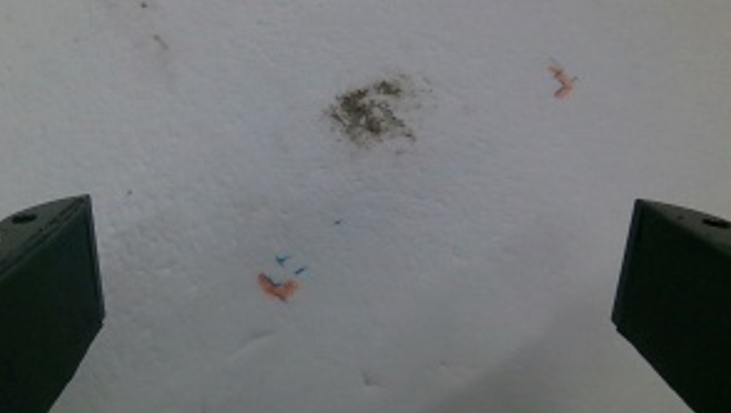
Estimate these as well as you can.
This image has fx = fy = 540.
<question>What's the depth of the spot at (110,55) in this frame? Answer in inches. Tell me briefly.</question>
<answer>Relative to the camera, the spot at (110,55) sits at a depth of 5.7 inches.</answer>
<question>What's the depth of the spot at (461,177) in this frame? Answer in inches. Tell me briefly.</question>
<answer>Relative to the camera, the spot at (461,177) sits at a depth of 5.6 inches.</answer>
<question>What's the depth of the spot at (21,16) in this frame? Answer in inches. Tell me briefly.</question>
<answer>Relative to the camera, the spot at (21,16) sits at a depth of 5.9 inches.</answer>
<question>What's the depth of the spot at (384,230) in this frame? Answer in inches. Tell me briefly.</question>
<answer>Relative to the camera, the spot at (384,230) sits at a depth of 5.2 inches.</answer>
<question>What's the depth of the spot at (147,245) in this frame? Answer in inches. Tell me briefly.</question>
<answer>Relative to the camera, the spot at (147,245) sits at a depth of 4.9 inches.</answer>
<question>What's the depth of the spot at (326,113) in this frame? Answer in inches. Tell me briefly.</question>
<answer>Relative to the camera, the spot at (326,113) sits at a depth of 5.7 inches.</answer>
